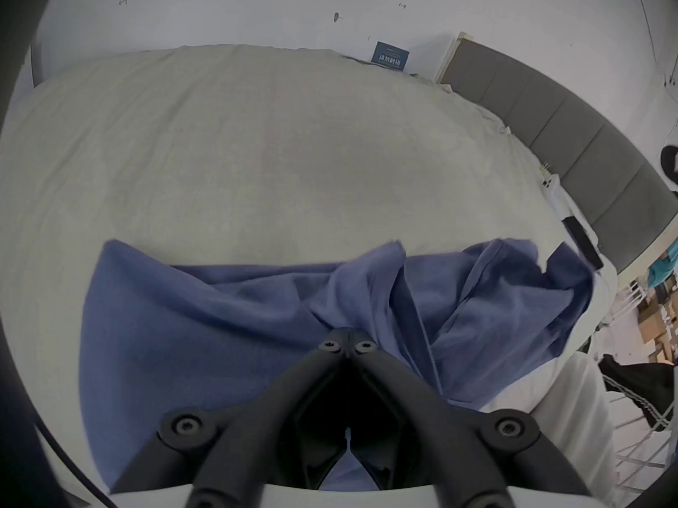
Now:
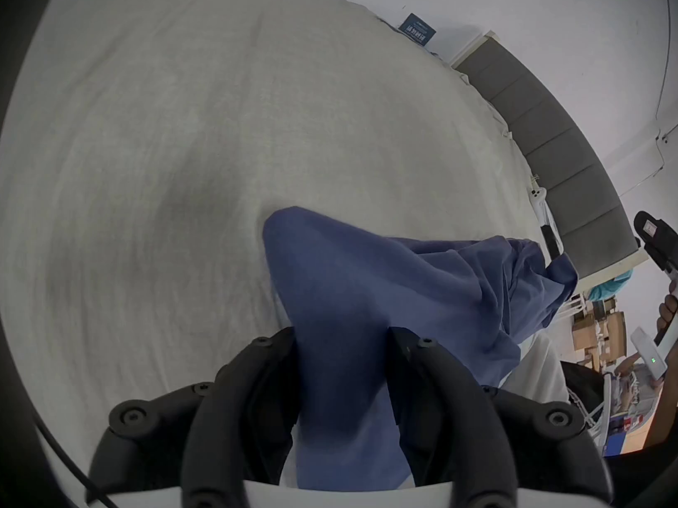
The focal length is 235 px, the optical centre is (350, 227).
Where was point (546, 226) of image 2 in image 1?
[570, 217]
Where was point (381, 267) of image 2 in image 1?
[177, 290]
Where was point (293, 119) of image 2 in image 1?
[174, 175]
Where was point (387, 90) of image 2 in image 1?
[307, 119]
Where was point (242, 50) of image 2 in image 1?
[157, 128]
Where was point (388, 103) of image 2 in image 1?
[300, 132]
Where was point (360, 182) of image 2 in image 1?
[222, 215]
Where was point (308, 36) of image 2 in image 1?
[229, 95]
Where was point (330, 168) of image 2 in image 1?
[192, 209]
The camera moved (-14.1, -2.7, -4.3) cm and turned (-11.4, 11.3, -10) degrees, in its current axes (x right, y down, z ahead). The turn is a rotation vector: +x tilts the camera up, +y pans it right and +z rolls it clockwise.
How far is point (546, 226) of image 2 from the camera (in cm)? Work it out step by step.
Match in image 1: (570, 217)
Lens distortion: too large to triangulate
Estimated depth: about 57.8 cm
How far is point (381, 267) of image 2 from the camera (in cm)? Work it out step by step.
Match in image 1: (177, 290)
Lens distortion: too large to triangulate
Estimated depth: about 13.4 cm
